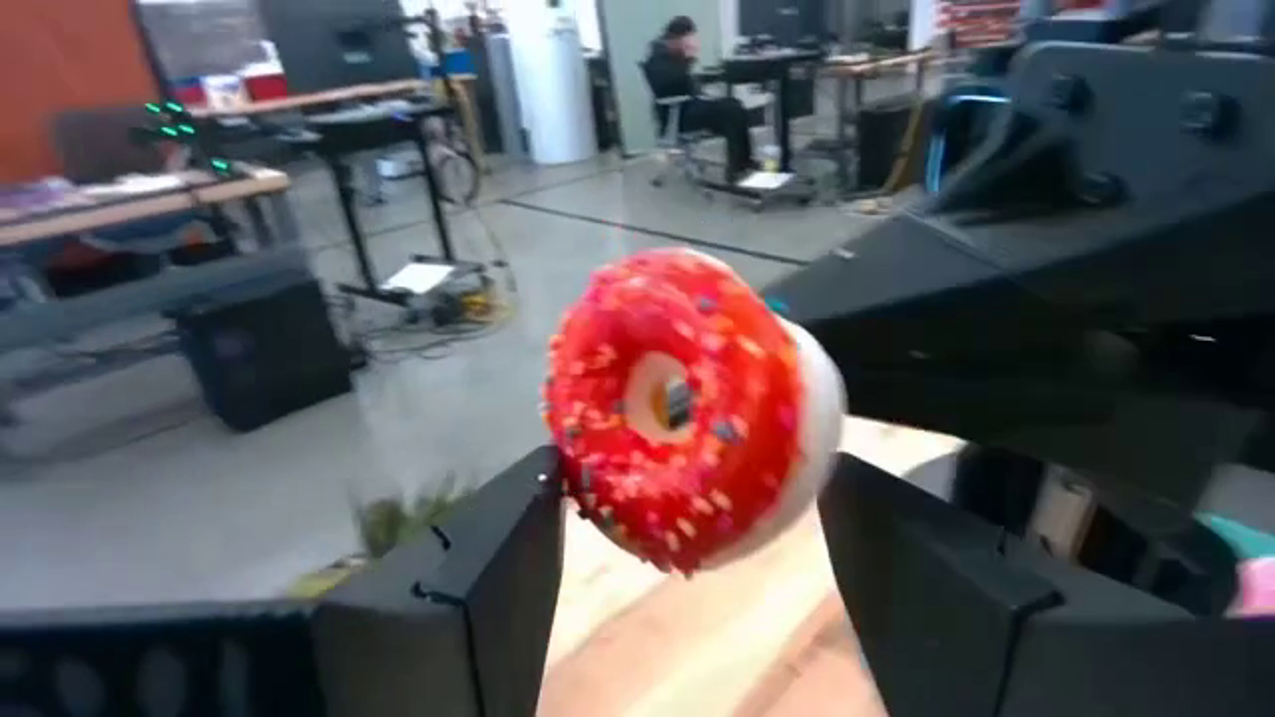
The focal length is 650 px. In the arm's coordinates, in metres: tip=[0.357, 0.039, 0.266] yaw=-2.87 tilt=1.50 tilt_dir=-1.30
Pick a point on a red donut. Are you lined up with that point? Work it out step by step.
Red donut: pixel (678, 407)
Spot straight below the gripper: (702, 477)
Offset right in the picture ≈ -0.004 m
Offset up in the picture ≈ -0.008 m (measured parallel to the ground, though from here the point appears above the landing spot)
Picture right, in the arm's axes = (cos(yaw), sin(yaw)) = (cos(-2.87), sin(-2.87)) = (-0.963, -0.268)
Picture up, in the arm's axes = (-sin(yaw), cos(yaw)) = (0.268, -0.963)
Move = offset right × picture right + offset up × picture up = -0.004 × (-0.963, -0.268) + (-0.008) × (0.268, -0.963) = (0.002, 0.009) m
Target = tip + move = (0.357, 0.039) + (0.002, 0.009) = (0.359, 0.048) m
Distance to move = √(0.002² + 0.009²) = 0.009 m
Lined up (within 0.02 m)? 0.009 < 0.02, so yes
